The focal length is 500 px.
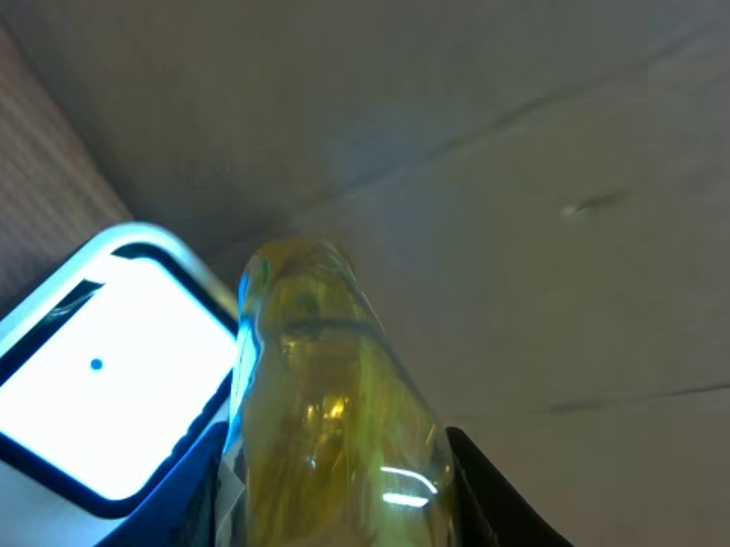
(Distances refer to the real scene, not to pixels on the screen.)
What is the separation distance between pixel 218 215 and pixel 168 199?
35 mm

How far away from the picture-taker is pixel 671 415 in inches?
8.83

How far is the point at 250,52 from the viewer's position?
0.728ft

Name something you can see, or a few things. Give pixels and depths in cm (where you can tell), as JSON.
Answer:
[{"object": "bottle", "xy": [324, 411]}, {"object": "scanner", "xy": [98, 379], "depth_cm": 17.1}]

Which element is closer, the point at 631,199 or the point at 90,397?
the point at 90,397

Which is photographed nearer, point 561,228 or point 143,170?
point 561,228

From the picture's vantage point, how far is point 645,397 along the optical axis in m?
0.225

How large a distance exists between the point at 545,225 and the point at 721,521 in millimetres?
173

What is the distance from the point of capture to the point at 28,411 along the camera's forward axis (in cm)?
15.6

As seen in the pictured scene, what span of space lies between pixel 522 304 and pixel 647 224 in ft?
0.201

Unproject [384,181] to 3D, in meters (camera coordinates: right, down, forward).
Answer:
(0.009, -0.042, 0.226)

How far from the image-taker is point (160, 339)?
0.187 metres

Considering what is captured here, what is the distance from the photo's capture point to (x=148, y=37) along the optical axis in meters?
0.239

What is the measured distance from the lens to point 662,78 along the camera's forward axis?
16.8 cm

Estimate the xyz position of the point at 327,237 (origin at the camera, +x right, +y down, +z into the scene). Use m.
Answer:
(-0.019, -0.018, 0.253)

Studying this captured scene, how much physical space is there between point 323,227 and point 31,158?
0.153 m

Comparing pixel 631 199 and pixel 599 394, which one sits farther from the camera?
pixel 599 394

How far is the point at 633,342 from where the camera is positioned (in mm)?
215
